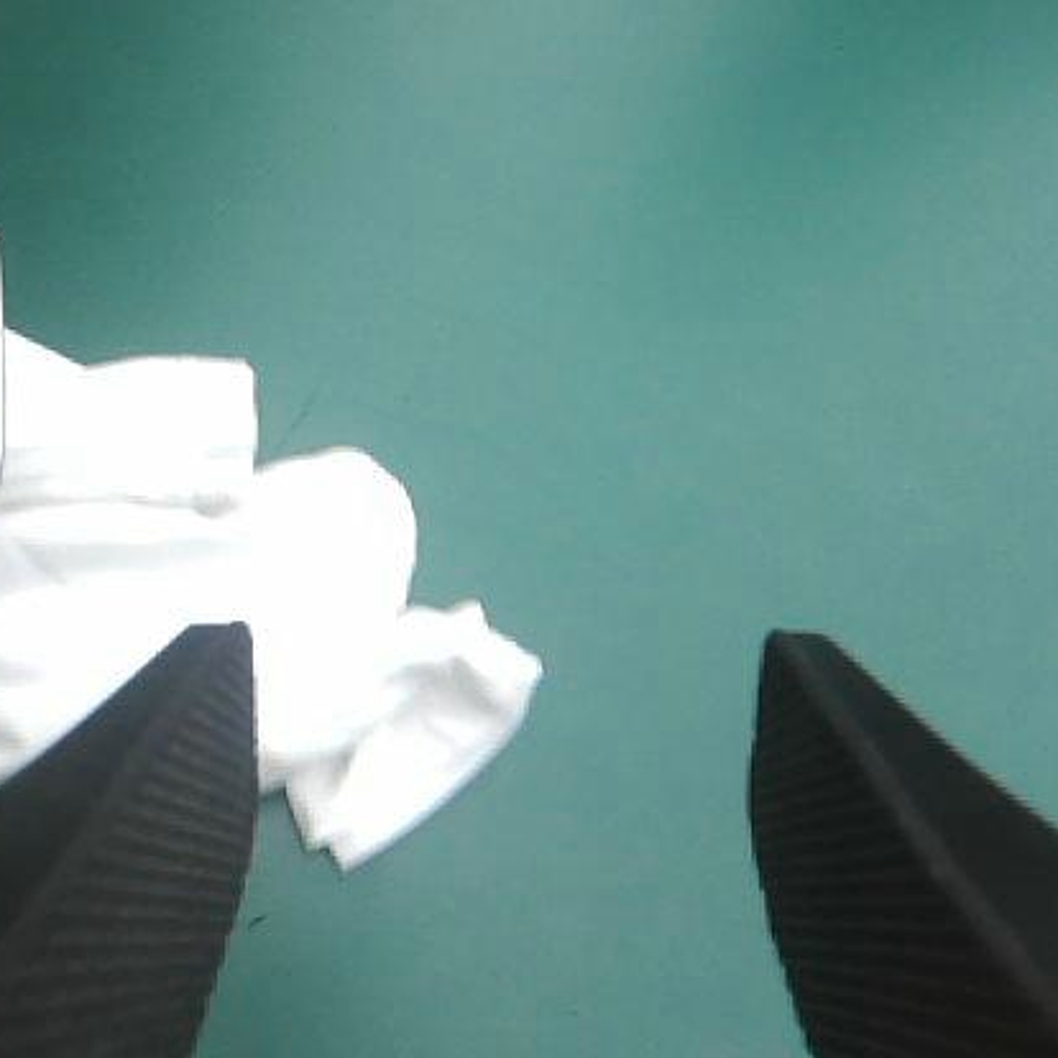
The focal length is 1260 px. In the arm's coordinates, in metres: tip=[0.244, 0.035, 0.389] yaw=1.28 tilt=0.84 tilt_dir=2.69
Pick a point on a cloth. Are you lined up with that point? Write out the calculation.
Cloth: pixel (369, 701)
Where the gripper would land if lowered straight down: (311, 918)
Gap right in the picture ≈ 0.011 m
Gap up in the picture ≈ 0.063 m
Picture right, in the arm's axes = (cos(yaw), sin(yaw)) = (cos(1.28), sin(1.28)) = (0.287, 0.958)
Picture up, in the arm's axes = (-sin(yaw), cos(yaw)) = (-0.958, 0.287)
Move = gap right × picture right + gap up × picture up = 0.011 × (0.287, 0.958) + 0.063 × (-0.958, 0.287) = (-0.057, 0.029) m
Goal = tip + move = (0.244, 0.035) + (-0.057, 0.029) = (0.187, 0.064) m
Distance to move = √((-0.057)² + 0.029²) = 0.064 m
Lined up (within 0.02 m)? 0.064 ≥ 0.02, so no
